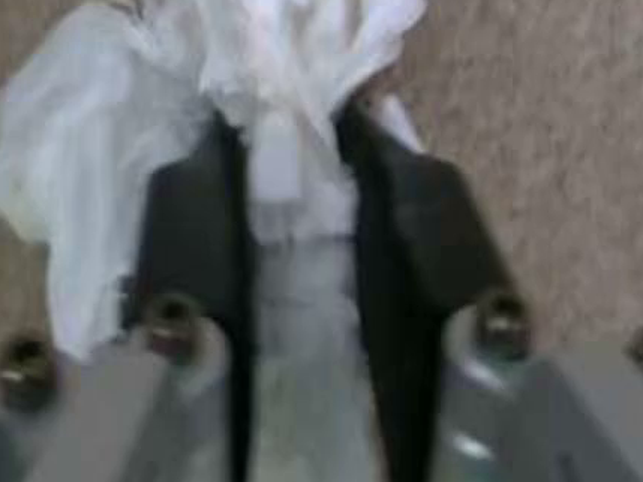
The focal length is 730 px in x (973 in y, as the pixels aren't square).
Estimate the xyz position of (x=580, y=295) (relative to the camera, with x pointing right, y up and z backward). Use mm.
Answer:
(43, -7, -130)

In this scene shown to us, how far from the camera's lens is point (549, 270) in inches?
5.08

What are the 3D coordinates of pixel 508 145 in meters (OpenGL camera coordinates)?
(0.031, 0.012, -0.127)

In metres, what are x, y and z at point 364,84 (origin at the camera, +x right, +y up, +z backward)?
(0.007, 0.019, -0.121)

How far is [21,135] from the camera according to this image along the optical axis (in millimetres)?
112

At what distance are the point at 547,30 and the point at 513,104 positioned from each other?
11 millimetres

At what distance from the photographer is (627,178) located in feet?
0.424

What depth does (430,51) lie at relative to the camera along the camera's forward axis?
126 millimetres

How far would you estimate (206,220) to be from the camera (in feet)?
0.310

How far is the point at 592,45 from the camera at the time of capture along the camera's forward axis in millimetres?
127

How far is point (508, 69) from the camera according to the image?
0.126m

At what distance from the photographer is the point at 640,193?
0.426ft

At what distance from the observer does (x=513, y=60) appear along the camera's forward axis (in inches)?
4.95
